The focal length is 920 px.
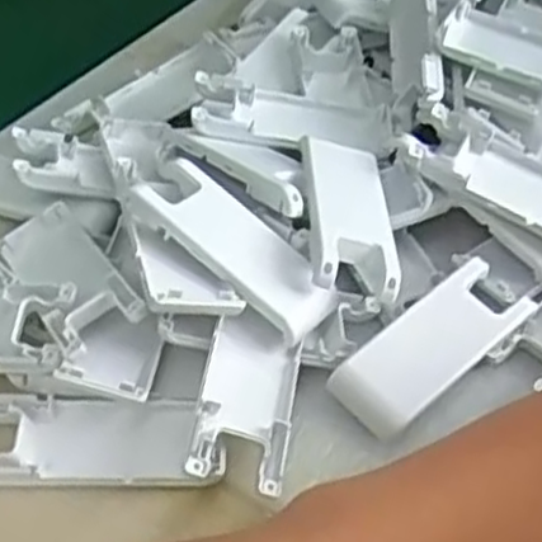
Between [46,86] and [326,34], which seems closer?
[326,34]

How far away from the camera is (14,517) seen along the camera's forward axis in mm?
355

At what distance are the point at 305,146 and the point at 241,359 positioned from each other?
125mm

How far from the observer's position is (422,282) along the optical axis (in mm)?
448

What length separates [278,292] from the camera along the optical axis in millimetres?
393

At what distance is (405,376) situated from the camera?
0.397 m

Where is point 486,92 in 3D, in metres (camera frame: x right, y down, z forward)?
(0.109, -0.090, 0.466)

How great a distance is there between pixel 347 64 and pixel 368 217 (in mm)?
140

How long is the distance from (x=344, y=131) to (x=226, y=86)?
66 millimetres

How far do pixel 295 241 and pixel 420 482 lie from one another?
0.137 metres

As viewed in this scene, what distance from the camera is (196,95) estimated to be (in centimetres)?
49.7

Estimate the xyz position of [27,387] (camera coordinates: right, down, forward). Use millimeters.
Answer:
(-103, 49, 388)

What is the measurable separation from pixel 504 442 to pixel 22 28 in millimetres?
1072

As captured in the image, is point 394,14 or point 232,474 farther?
point 394,14

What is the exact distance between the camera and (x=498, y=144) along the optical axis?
463 mm

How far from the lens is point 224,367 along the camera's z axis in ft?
1.255

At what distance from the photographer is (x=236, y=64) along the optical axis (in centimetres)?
50.4

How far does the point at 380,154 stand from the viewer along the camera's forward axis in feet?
1.549

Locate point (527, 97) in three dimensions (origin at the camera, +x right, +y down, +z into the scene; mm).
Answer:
(130, -88, 469)

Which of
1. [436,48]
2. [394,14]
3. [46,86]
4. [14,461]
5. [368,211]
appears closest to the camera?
[14,461]

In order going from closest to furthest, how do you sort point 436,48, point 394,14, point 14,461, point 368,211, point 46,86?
point 14,461 < point 368,211 < point 436,48 < point 394,14 < point 46,86

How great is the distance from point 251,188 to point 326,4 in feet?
0.602

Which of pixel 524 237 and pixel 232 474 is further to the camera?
pixel 524 237
